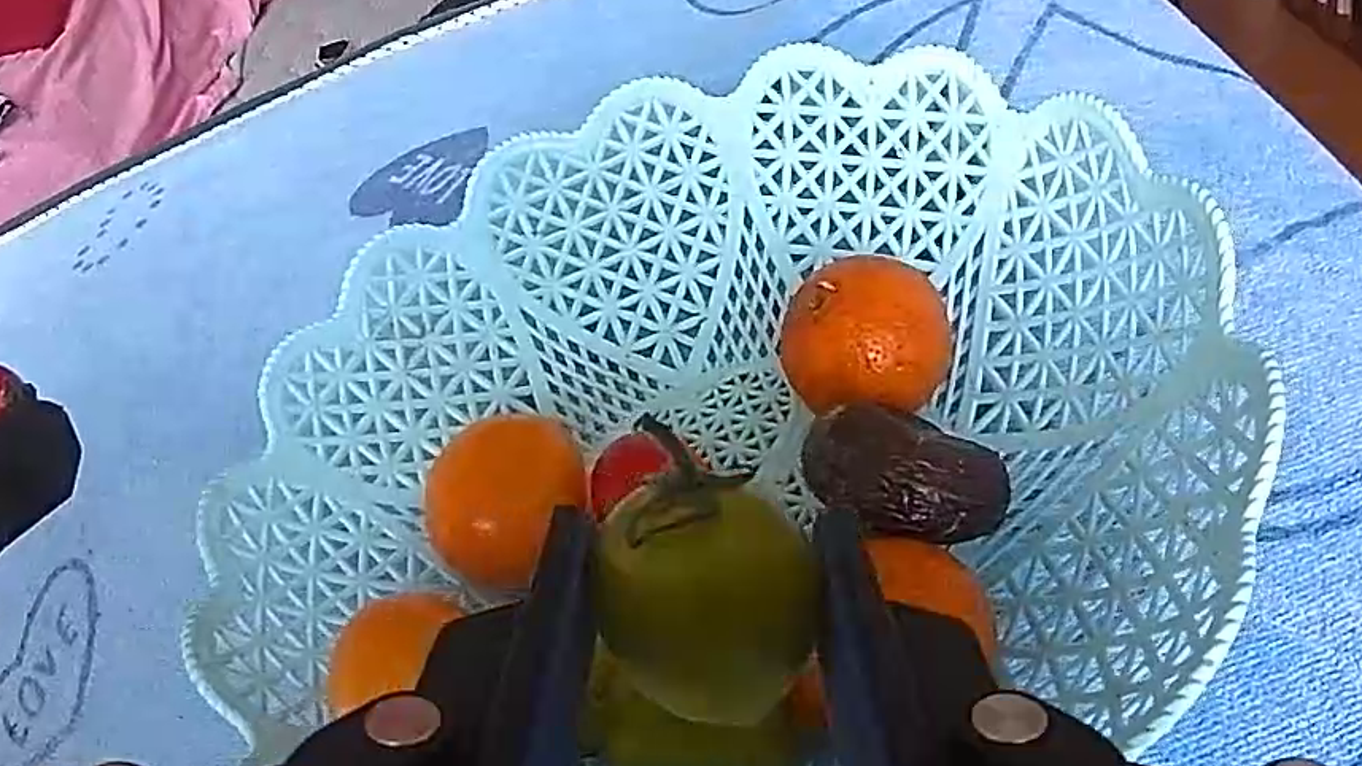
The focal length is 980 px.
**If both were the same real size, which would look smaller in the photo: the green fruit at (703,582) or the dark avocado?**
The dark avocado.

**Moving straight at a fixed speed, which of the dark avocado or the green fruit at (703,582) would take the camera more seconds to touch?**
The dark avocado.

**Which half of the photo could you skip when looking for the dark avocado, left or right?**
Left.

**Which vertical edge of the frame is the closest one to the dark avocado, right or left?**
Right.

